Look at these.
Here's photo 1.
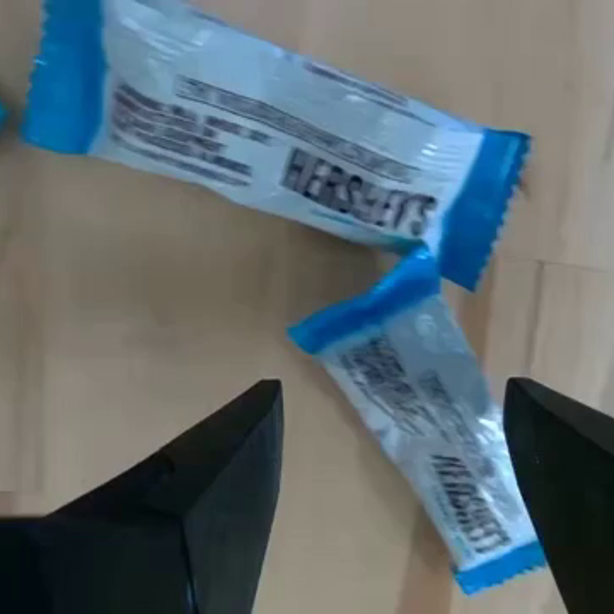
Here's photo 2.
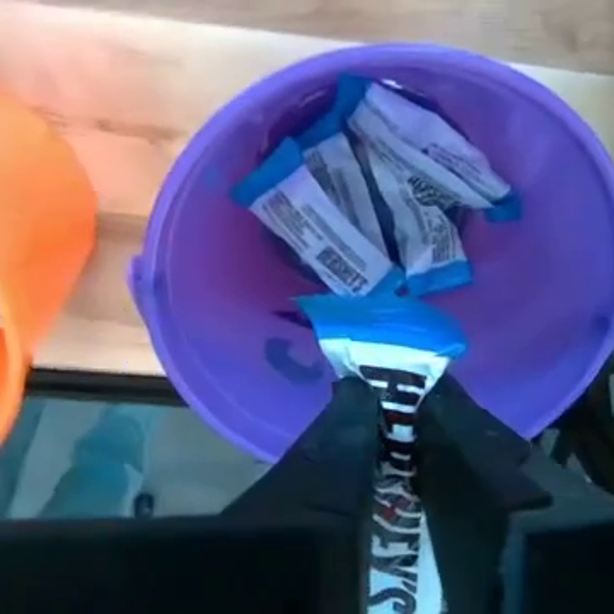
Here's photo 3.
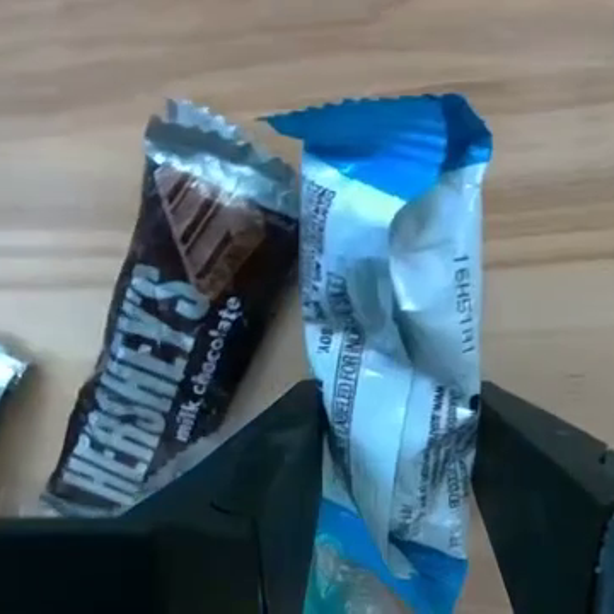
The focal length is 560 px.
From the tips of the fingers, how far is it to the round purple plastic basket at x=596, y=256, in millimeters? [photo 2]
104 millimetres
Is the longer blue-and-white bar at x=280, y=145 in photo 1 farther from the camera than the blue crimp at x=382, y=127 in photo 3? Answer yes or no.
Yes
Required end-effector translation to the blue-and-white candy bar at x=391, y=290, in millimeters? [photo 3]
Left by 4 millimetres, then up by 29 millimetres, then back by 16 millimetres
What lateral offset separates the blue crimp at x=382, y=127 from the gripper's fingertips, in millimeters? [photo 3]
Left by 6 millimetres
